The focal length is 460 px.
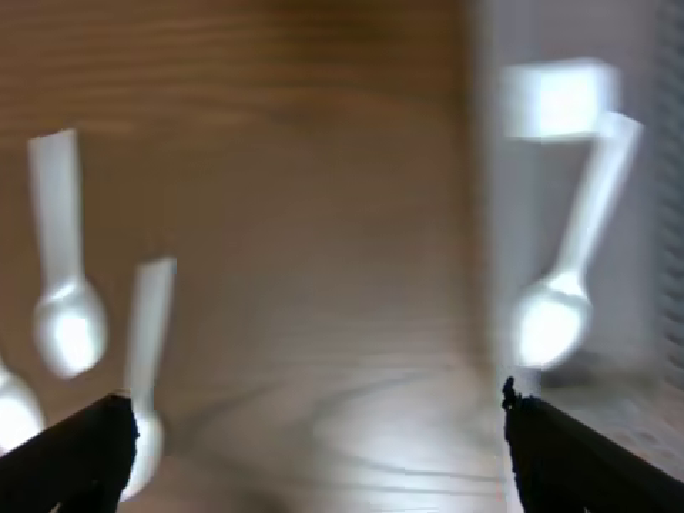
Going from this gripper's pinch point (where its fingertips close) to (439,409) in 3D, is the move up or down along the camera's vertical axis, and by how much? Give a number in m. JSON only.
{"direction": "down", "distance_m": 0.071}

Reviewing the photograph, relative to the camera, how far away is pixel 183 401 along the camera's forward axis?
0.322 meters

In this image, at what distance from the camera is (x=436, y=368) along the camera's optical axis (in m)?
0.318

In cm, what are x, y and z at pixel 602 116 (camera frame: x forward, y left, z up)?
(30.0, -16.4, 8.9)

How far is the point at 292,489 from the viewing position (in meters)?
0.328

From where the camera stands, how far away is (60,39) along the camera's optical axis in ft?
0.984

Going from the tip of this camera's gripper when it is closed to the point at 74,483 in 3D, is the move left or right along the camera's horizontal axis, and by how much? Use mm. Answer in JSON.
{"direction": "left", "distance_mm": 38}

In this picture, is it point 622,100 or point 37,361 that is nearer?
point 622,100

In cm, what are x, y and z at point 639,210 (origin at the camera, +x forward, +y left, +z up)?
(30.3, -18.8, 2.9)

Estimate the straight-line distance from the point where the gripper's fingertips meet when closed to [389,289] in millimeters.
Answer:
222

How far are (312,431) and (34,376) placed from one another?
205 millimetres

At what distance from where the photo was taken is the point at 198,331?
1.040 ft

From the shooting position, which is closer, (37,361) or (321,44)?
(321,44)

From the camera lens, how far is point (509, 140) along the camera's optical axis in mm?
302

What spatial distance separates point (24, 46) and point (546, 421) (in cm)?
37.5

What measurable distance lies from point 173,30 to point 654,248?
1.125 feet

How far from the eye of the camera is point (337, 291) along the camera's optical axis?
12.35 inches

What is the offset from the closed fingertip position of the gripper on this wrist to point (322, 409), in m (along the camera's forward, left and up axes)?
(0.227, 0.007, -0.073)

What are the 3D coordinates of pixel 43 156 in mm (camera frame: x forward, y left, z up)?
(307, 207, 69)

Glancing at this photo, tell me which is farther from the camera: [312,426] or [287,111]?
[312,426]

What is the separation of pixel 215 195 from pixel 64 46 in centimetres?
14.4

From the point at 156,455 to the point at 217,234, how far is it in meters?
0.167

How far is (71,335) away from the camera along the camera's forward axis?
0.316 m

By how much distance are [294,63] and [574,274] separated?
229mm

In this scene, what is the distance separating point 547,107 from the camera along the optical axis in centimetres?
30.0
